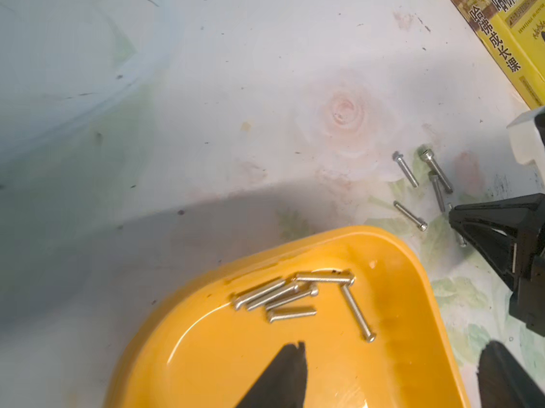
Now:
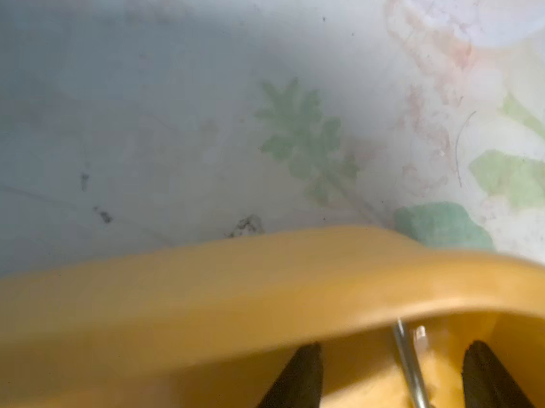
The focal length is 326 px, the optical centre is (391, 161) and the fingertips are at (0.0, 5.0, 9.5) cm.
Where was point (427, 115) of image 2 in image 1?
[340, 210]
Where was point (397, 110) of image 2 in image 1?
[328, 211]
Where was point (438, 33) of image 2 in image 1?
[336, 180]
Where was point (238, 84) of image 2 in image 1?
[268, 214]
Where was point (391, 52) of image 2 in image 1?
[321, 190]
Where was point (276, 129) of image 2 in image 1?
[284, 228]
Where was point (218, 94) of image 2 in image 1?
[262, 219]
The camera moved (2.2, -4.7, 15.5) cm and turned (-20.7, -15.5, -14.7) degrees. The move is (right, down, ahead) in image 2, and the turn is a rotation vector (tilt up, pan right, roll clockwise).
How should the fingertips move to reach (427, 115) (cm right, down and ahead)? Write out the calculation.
Match in image 1: (340, 210)
Lens distortion: small, but non-square pixels can throw off triangulation
Depth by eye ≈ 10.2 cm
Right of the camera = (x - centre x) × depth / focal length = (427 - 391) × 10.2 / 326 = 1.1 cm
Down from the camera = (y - centre y) × depth / focal length = (115 - 161) × 10.2 / 326 = -1.4 cm
From the fingertips = (right, down, depth) - fingertips = (1.1, -1.4, 10.2) - (0.0, 5.0, 9.5) = (1.1, -6.4, 0.7) cm
Is that point where the fingertips would close? no
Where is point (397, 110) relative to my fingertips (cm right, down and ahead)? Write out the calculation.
Match in image 1: (328, 211)
Lens distortion: small
Without the rotation = (328, 211) rotated by (20.7, 15.5, 14.7) degrees = (421, 86)
Shift in x = 421 - 397 = 24 px
Pixels from centre = 421 - 391 = 30 px
Depth = (focal length × move right - pixels from centre × move ahead) / shift = (326 × 2.2 - 30 × 15.5) / 24 = (717.2 - 465) / 24 = 252.2 / 24 = 10.5 cm
Right of the camera = (x - centre x) × depth / focal length = (397 - 391) × 10.5 / 326 = 0.2 cm
Down from the camera = (y - centre y) × depth / focal length = (110 - 161) × 10.5 / 326 = -1.6 cm
From the fingertips = (right, down, depth) - fingertips = (0.2, -1.6, 10.5) - (0.0, 5.0, 9.5) = (0.2, -6.6, 1.0) cm
Is that point where the fingertips would close? no
